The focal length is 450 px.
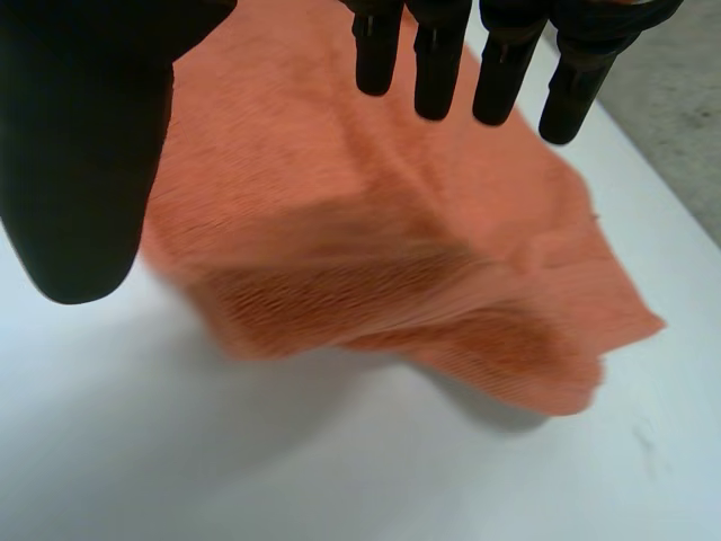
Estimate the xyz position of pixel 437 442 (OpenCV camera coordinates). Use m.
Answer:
(0.040, 0.086, 0.217)

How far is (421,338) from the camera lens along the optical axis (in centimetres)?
23.4

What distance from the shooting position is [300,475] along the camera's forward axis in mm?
181

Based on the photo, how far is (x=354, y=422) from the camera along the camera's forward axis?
7.97 inches

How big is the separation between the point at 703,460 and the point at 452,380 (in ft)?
0.70

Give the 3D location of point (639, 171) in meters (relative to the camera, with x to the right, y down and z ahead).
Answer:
(0.350, -0.118, 0.545)

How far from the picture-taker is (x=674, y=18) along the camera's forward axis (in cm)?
52.3

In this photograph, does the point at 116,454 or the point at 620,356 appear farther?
the point at 620,356

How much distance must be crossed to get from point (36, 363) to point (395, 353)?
15.6cm

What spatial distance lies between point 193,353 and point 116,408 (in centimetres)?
3.4

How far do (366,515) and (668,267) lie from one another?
1.370 feet

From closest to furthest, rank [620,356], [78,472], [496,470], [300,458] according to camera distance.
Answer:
[78,472]
[300,458]
[496,470]
[620,356]

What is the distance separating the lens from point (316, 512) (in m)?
0.18

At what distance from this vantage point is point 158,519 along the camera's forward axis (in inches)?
6.03

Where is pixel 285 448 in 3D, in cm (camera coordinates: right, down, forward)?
(-2.9, 7.5, 18.4)

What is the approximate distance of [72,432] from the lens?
0.508 ft

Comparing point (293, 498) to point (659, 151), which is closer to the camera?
point (293, 498)

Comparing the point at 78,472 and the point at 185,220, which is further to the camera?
the point at 185,220

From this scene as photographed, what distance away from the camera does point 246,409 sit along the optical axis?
184 mm

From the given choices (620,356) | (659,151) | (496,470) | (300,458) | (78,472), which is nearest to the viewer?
(78,472)

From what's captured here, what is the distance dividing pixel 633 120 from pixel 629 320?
36.3 cm

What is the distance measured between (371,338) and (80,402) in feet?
0.42

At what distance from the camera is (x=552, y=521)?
0.739 ft
